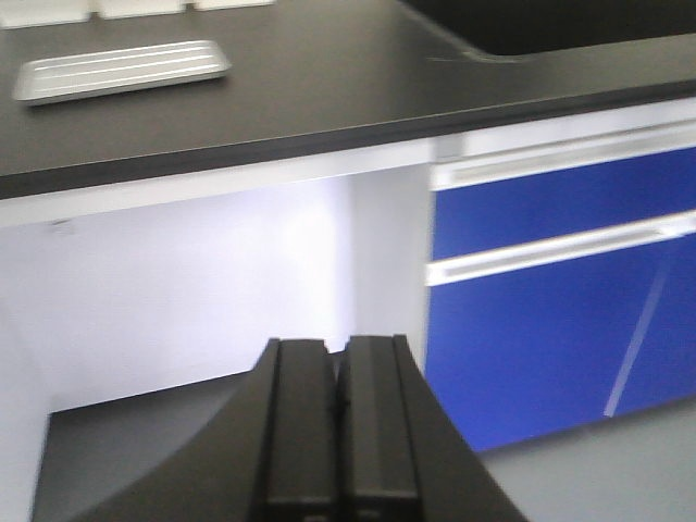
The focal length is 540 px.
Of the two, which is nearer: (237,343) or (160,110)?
(160,110)

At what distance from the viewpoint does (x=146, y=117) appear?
0.56 meters

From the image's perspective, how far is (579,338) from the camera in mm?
851

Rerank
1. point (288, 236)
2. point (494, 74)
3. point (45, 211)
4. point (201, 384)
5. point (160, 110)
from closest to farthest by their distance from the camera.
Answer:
point (45, 211)
point (160, 110)
point (494, 74)
point (288, 236)
point (201, 384)

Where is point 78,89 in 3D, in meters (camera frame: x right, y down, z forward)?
(-0.302, -0.173, 0.618)

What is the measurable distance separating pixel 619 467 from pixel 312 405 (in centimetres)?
118.1

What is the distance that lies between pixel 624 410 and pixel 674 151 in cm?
56.8

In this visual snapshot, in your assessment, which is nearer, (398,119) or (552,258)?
(398,119)

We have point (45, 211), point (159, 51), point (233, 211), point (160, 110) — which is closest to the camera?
point (45, 211)

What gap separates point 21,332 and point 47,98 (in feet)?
1.98

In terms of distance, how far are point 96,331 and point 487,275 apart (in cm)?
77.1

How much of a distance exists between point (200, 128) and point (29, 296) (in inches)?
25.64

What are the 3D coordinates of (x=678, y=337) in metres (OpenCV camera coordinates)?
(0.570, 0.167, 0.908)

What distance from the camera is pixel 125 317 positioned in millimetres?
1057

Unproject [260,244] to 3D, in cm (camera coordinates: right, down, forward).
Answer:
(-15.6, 1.1, 104.7)

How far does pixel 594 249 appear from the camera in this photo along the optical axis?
2.407 feet

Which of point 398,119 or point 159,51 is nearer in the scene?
point 398,119

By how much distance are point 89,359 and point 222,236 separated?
0.39 meters

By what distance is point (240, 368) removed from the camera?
4.048 feet

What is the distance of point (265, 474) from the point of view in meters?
0.08

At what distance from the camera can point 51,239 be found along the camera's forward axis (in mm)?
922

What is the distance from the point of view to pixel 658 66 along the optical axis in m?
0.64

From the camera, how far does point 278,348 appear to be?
0.363 feet
